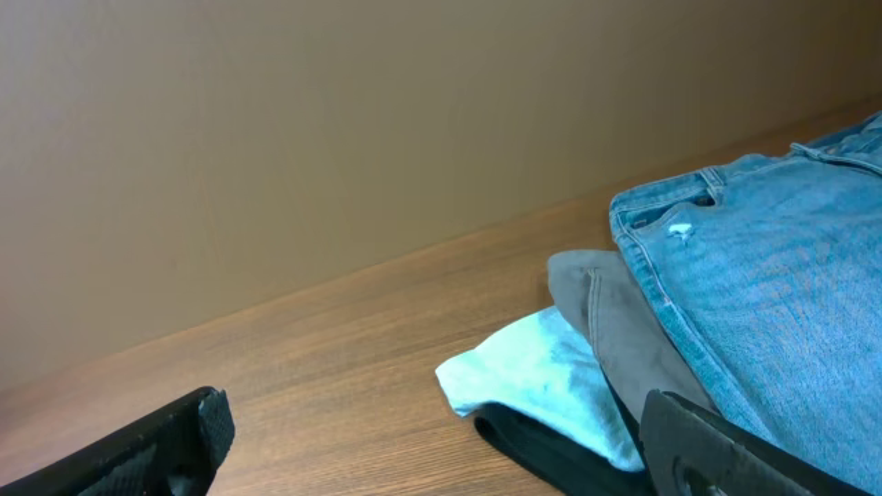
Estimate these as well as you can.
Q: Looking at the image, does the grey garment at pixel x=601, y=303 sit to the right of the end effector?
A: yes
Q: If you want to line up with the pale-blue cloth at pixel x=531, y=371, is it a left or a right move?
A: right
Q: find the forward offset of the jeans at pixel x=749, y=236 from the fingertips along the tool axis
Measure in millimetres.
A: 234
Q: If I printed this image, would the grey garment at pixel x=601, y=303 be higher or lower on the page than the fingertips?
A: higher
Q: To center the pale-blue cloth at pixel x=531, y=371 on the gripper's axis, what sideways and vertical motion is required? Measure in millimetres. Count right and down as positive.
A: 72, 161
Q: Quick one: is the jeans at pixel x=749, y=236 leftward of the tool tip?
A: no
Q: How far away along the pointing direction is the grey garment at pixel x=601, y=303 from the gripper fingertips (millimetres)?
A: 195
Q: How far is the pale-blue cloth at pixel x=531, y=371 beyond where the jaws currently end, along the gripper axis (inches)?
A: 8.0
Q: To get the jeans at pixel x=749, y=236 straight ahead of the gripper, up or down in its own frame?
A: down
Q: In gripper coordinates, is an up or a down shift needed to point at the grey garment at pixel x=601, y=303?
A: down
